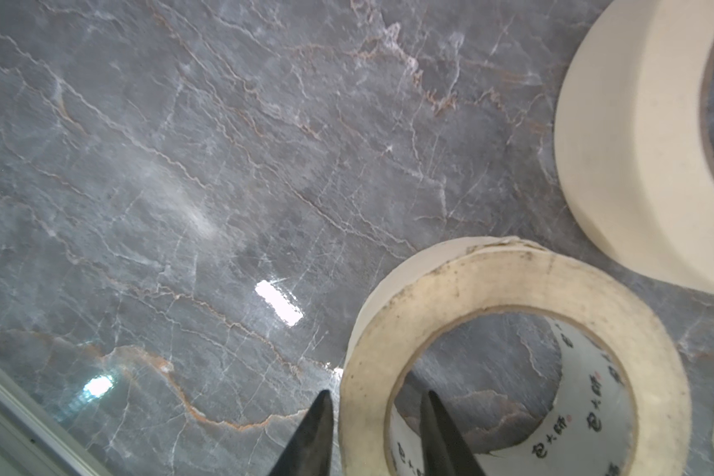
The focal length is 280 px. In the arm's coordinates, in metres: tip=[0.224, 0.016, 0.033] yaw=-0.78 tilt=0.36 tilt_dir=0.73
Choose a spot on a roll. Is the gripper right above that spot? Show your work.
Roll: pixel (653, 204)
Spot straight below the gripper: (372, 405)
Error right in the picture ≈ 0.082 m
Error up in the picture ≈ 0.063 m
Picture right, in the arm's axes = (cos(yaw), sin(yaw)) = (cos(-0.78), sin(-0.78)) = (0.711, -0.703)
Picture up, in the arm's axes = (-sin(yaw), cos(yaw)) = (0.703, 0.711)
Move = error right * picture right + error up * picture up = 0.082 * (0.711, -0.703) + 0.063 * (0.703, 0.711) = (0.103, -0.013) m
Target = tip + move = (0.224, 0.016) + (0.103, -0.013) = (0.327, 0.003) m
Length of the move = sqrt(0.103^2 + (-0.013)^2) = 0.104 m
Lined up (within 0.02 m)? 0.104 >= 0.02, so no
